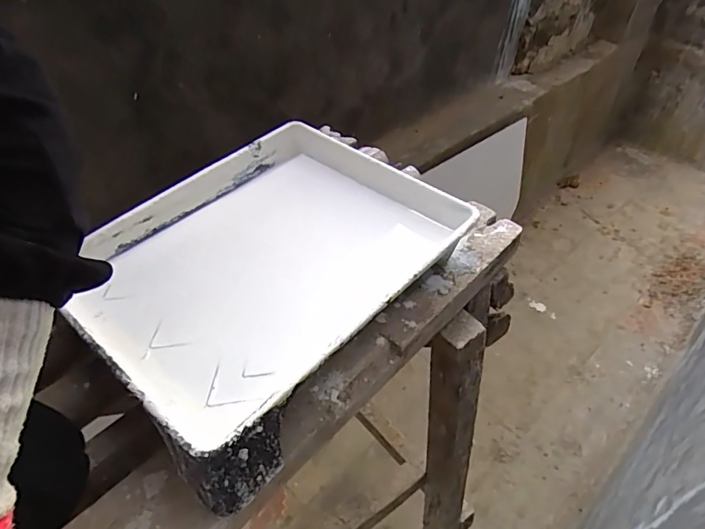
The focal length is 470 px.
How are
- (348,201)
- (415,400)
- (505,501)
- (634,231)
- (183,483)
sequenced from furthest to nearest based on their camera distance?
(634,231) > (415,400) > (505,501) > (348,201) > (183,483)

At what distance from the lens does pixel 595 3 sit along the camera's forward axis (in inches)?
80.99

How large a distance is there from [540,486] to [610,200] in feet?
4.935

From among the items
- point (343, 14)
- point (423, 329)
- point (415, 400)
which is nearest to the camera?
point (423, 329)

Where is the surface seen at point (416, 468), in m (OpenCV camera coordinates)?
(0.119, 0.380, 0.883)

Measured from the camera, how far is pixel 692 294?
6.138 ft

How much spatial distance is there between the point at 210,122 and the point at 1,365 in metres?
0.887

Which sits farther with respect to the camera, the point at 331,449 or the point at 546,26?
the point at 546,26

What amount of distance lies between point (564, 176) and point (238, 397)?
7.942ft

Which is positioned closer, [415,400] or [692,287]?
[415,400]

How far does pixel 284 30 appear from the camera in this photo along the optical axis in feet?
3.490

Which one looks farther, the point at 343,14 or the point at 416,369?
the point at 416,369

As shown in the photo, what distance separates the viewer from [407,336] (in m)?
0.466

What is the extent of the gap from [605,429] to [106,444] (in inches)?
59.86

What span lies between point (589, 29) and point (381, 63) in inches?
57.72

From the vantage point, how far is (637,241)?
6.875 feet

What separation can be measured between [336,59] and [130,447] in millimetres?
1031

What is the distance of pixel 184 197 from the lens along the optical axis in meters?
0.536

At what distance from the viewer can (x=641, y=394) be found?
1.560 metres

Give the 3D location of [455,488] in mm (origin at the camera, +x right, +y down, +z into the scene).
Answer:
(181, 394, 837)

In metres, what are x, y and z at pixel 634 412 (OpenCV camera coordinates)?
(0.901, 0.475, 1.518)

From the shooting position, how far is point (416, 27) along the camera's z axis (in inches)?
51.93

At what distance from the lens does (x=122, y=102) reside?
904mm
